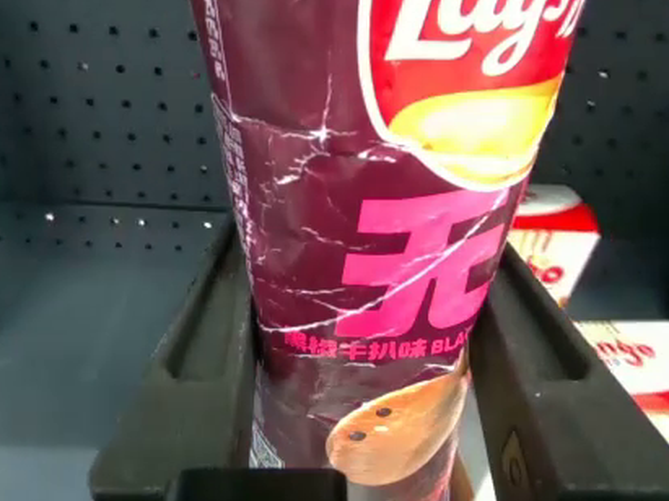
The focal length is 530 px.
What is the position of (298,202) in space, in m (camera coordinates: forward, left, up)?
(0.070, 0.005, 0.006)

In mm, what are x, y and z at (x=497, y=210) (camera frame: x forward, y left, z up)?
(75, -23, 6)

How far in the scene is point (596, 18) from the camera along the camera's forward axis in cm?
32.1

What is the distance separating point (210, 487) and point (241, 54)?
50mm

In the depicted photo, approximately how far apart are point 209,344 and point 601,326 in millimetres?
198

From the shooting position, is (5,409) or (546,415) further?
(5,409)

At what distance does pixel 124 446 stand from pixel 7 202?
0.405 m

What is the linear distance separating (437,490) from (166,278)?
0.346 metres

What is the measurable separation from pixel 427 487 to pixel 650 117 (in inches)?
13.35

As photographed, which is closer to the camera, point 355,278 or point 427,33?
point 427,33

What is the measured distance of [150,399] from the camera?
0.248ft

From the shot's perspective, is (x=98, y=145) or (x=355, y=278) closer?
(x=355, y=278)

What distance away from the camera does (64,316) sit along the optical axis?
15.57 inches

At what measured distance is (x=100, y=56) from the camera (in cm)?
33.2

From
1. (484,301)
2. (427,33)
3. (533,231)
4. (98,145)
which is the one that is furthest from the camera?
(98,145)

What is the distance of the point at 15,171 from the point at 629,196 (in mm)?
454

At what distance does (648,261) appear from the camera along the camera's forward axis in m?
0.433

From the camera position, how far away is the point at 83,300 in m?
0.408

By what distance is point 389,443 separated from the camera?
0.343ft

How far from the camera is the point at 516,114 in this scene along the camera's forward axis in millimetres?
65

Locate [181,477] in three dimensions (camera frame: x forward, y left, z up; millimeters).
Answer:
(64, 18, -27)

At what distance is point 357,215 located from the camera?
2.76 inches

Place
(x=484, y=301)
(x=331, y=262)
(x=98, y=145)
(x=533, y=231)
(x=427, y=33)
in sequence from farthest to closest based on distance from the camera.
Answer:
(x=98, y=145) → (x=533, y=231) → (x=484, y=301) → (x=331, y=262) → (x=427, y=33)
